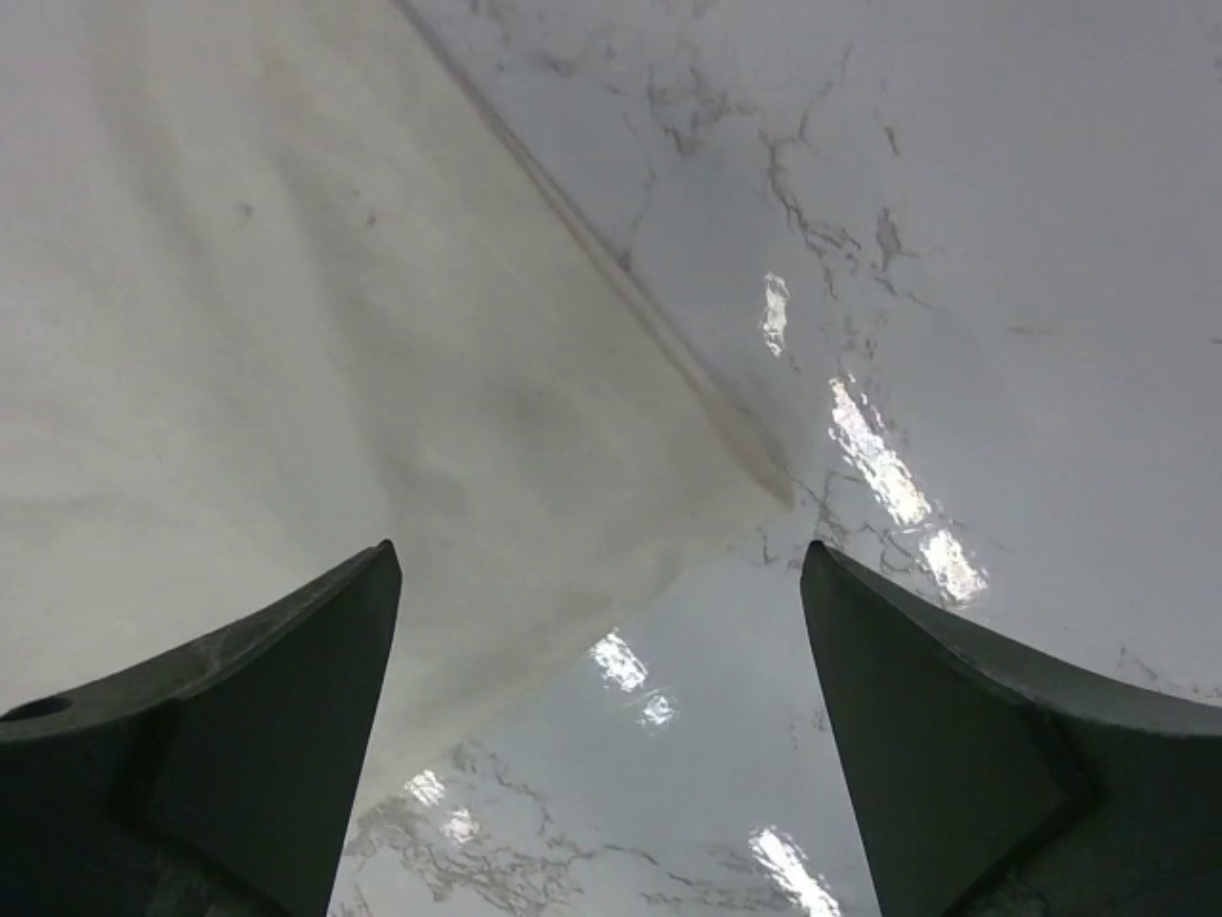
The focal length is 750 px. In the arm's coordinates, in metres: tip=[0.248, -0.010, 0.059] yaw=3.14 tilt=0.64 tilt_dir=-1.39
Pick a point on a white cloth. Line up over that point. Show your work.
White cloth: pixel (308, 329)
Where the gripper would land: (625, 494)
Gap right in the image ≈ -0.083 m
Gap up in the image ≈ 0.043 m
Image right, in the arm's axes = (cos(yaw), sin(yaw)) = (cos(3.14), sin(3.14)) = (-1.000, 0.002)
Image up, in the arm's axes = (-sin(yaw), cos(yaw)) = (-0.002, -1.000)
Move = gap right × image right + gap up × image up = -0.083 × (-1.000, 0.002) + 0.043 × (-0.002, -1.000) = (0.083, -0.043) m
Target = tip + move = (0.248, -0.010) + (0.083, -0.043) = (0.331, -0.053) m
Length of the move = √(0.083² + (-0.043)²) = 0.093 m
Lined up before moving (within 0.02 m)? 0.093 ≥ 0.02, so no
